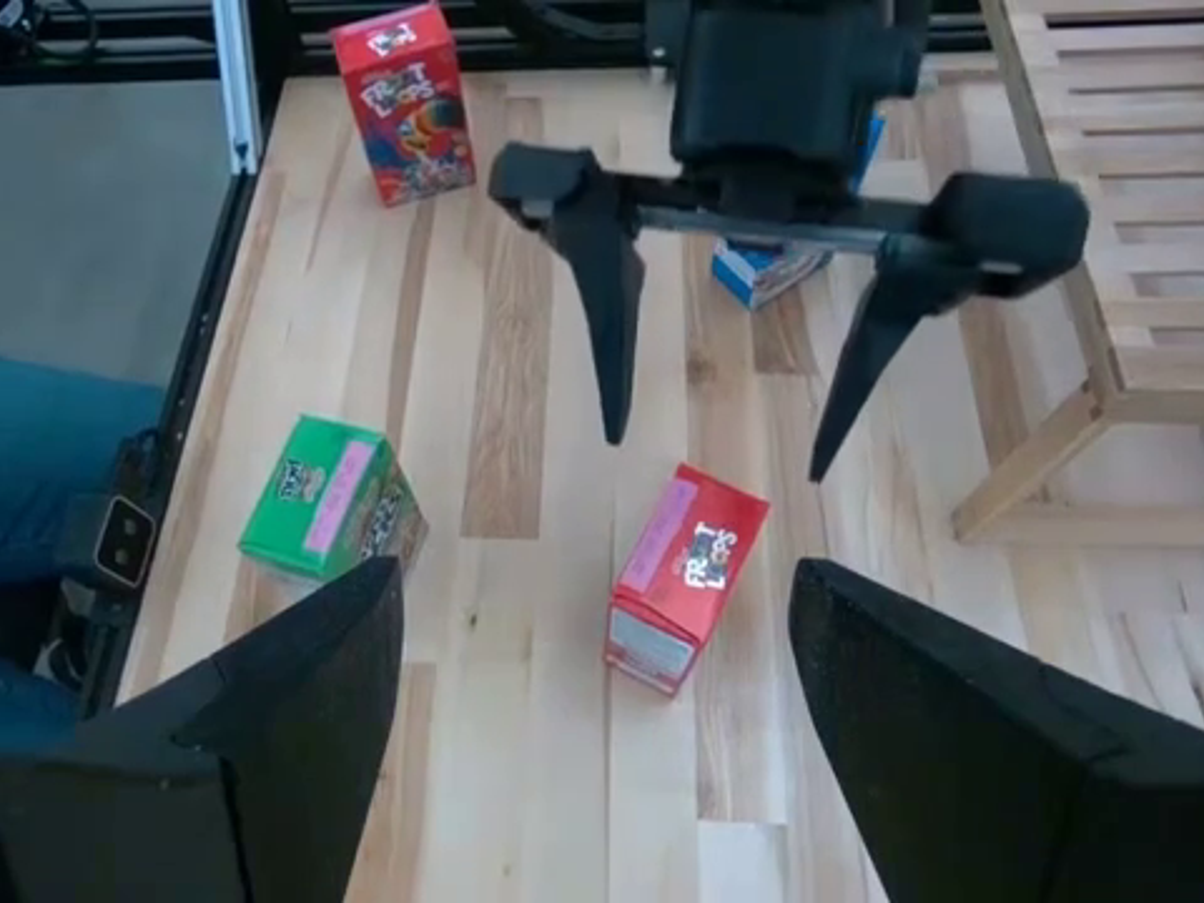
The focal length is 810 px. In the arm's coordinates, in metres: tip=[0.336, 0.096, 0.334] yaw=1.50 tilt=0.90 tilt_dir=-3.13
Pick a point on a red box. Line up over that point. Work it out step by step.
Red box: at (675, 585)
Spot straight below the gripper: (615, 844)
Gap right in the image ≈ 0.030 m
Gap up in the image ≈ 0.086 m
Image right, in the arm's axes = (cos(yaw), sin(yaw)) = (cos(1.50), sin(1.50)) = (0.071, 0.997)
Image up, in the arm's axes = (-sin(yaw), cos(yaw)) = (-0.997, 0.071)
Move = gap right · image right + gap up · image up = 0.030 · (0.071, 0.997) + 0.086 · (-0.997, 0.071) = (-0.084, 0.036) m
Goal = tip + move = (0.336, 0.096) + (-0.084, 0.036) = (0.252, 0.132) m
Length of the move = √((-0.084)² + 0.036²) = 0.091 m
Lined up before moving (within 0.02 m)? 0.091 ≥ 0.02, so no
